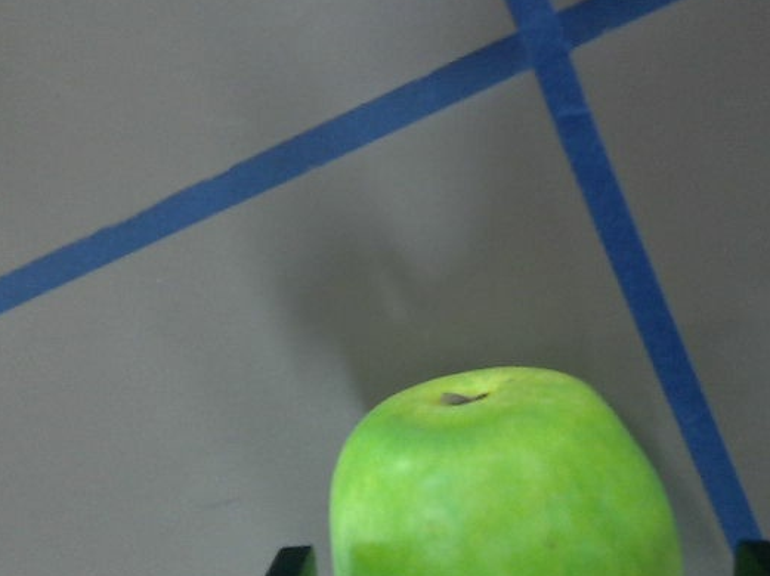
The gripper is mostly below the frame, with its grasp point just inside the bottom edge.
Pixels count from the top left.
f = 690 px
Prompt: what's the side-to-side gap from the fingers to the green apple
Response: 0.2 inches to the left

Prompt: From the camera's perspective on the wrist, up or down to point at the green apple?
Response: up

